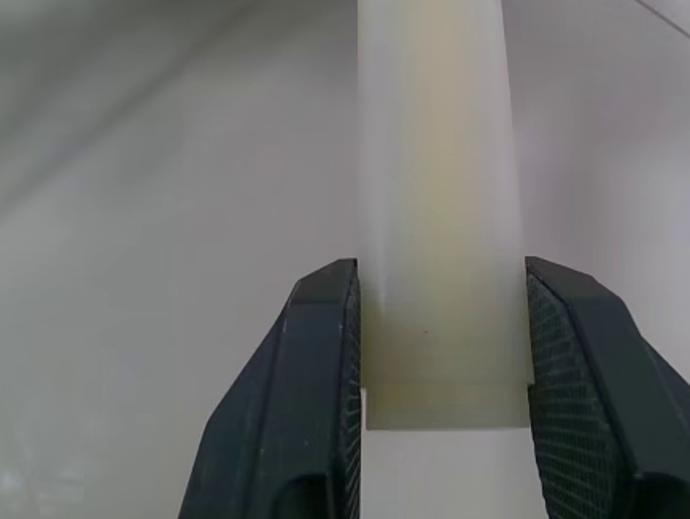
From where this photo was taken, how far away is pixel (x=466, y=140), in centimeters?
The camera is 9 cm from pixel (x=466, y=140).

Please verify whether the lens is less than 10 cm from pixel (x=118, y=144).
nope

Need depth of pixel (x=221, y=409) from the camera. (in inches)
Somewhere near 3 in.

